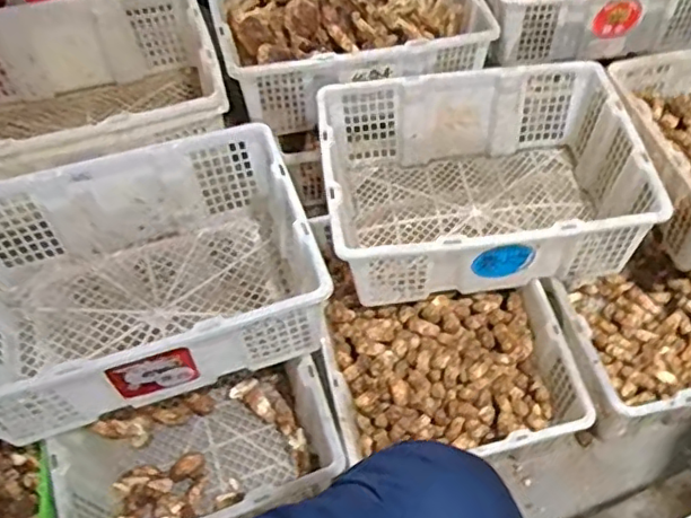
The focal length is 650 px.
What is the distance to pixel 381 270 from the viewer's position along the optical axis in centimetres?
93.2

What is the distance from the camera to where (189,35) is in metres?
1.376

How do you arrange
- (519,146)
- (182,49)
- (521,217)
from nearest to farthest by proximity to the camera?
(521,217), (519,146), (182,49)

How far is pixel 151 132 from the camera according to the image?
1080mm

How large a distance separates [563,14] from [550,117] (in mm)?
233

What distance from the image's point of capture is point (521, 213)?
3.624 ft

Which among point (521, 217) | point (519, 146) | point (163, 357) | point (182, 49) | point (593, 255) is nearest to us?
point (163, 357)

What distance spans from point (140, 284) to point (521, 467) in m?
0.689

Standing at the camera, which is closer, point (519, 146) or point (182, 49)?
point (519, 146)

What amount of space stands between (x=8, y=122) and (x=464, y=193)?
0.872 m

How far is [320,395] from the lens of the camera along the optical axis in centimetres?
96.0

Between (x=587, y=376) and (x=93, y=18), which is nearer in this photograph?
(x=587, y=376)

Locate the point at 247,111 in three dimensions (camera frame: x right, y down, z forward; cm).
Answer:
(-16.5, -25.8, 119.0)

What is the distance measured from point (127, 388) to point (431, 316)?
461 millimetres

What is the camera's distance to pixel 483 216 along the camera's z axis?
1.101m

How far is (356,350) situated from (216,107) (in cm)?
44.9

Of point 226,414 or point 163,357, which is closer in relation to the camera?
point 163,357

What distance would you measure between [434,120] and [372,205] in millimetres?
190

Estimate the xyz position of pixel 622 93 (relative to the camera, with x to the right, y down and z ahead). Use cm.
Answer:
(46.7, -27.9, 105.7)

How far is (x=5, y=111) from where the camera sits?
1.340 meters

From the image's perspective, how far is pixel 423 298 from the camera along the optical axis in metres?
1.030

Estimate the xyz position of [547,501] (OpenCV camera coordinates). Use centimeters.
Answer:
(32.2, 38.7, 97.9)

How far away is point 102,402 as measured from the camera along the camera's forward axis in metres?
0.913
